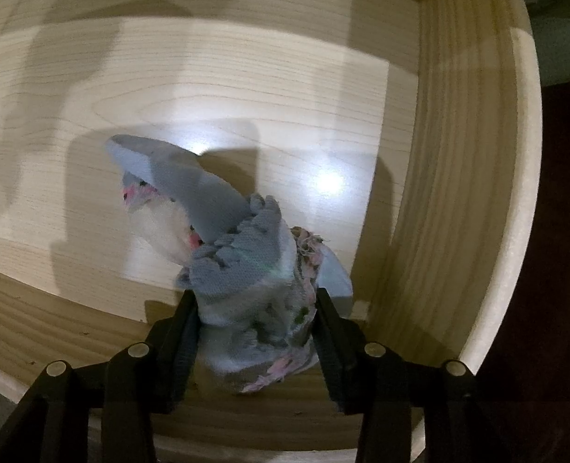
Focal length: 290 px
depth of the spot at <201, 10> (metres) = 0.088
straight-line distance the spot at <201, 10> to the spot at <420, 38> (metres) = 0.101
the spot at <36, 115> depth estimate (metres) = 0.091
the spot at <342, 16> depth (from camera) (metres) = 0.096
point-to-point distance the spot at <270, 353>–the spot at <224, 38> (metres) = 0.121
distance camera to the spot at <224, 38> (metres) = 0.096
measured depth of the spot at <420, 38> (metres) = 0.103
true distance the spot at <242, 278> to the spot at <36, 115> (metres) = 0.127
